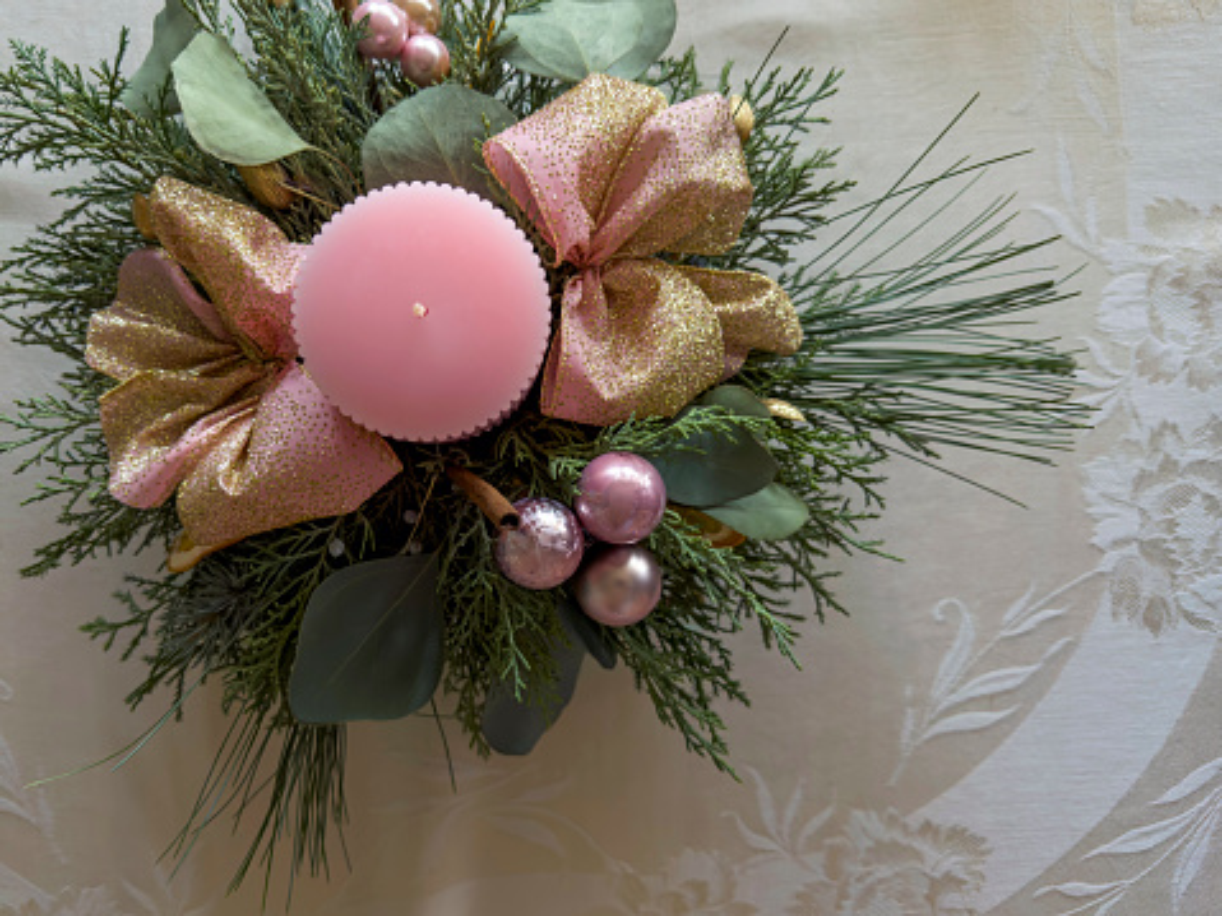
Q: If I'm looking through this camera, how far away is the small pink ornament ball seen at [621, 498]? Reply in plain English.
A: About 19.8 inches.
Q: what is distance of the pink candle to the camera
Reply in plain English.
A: It's about 18.9 inches away.
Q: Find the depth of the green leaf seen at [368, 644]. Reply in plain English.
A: It's roughly 21.3 inches from the lens.
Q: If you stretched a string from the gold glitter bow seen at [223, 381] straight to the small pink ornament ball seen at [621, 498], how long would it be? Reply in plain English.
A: Approximately 5.5 inches.
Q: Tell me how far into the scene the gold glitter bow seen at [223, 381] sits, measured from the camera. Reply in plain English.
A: Estimated at 21.0 inches.
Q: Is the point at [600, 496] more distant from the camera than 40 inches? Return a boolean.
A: False
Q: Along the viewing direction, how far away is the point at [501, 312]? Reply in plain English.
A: Its depth is about 19.4 inches.
